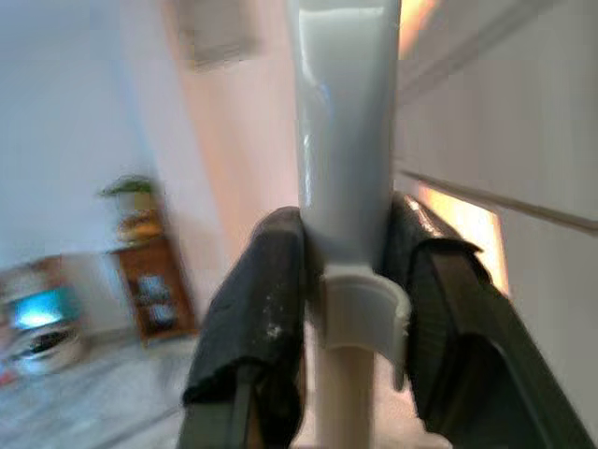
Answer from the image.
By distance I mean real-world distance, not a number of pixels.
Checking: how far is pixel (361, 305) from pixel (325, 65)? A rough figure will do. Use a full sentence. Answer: The direct distance between pixel (361, 305) and pixel (325, 65) works out to 46 millimeters.
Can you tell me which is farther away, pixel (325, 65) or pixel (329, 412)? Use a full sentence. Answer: Comparing how far pixel (325, 65) and pixel (329, 412) are from the camera, the farther is pixel (329, 412).
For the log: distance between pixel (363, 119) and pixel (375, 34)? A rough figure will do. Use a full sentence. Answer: Measured in 3D, the distance from pixel (363, 119) to pixel (375, 34) is 15 millimeters.
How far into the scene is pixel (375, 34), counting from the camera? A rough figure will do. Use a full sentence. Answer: Pixel (375, 34) sits 69 millimeters from the camera.
